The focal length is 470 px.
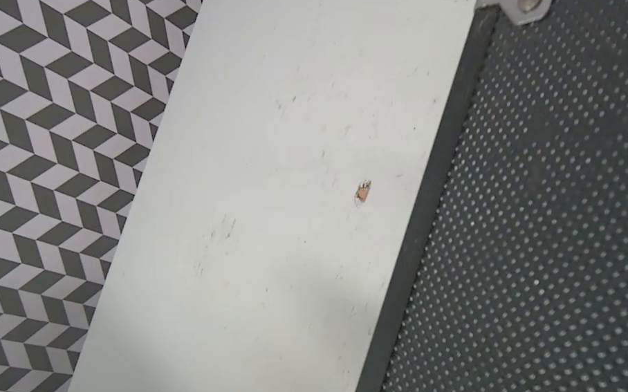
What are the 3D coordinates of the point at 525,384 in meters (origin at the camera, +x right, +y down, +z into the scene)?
(0.044, 0.037, 0.093)

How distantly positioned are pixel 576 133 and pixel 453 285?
4.2cm

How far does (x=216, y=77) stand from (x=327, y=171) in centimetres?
19.0

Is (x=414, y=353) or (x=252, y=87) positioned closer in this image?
(x=414, y=353)

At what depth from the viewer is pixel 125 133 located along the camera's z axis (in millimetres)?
521

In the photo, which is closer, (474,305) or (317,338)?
(474,305)

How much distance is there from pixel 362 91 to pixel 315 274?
0.085 metres

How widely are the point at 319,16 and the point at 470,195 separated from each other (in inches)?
7.86

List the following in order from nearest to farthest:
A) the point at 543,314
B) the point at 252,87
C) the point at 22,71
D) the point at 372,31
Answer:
the point at 543,314, the point at 372,31, the point at 252,87, the point at 22,71

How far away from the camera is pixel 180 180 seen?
14.57 inches

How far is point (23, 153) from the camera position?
47.0cm

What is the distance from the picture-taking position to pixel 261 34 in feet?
1.131

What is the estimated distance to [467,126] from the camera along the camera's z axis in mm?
129

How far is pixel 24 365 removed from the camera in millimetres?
495

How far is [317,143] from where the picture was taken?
245 mm

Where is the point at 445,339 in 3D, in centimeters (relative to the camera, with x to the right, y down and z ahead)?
(3.2, 3.2, 10.9)

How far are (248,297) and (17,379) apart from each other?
1.337 ft

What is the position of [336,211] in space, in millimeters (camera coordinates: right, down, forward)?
(11, 8, 215)

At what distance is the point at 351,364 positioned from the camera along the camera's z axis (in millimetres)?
178

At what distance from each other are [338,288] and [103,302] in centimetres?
32.7

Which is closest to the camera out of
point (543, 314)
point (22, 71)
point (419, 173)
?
point (543, 314)

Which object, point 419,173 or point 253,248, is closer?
point 419,173

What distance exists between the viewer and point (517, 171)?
113 mm
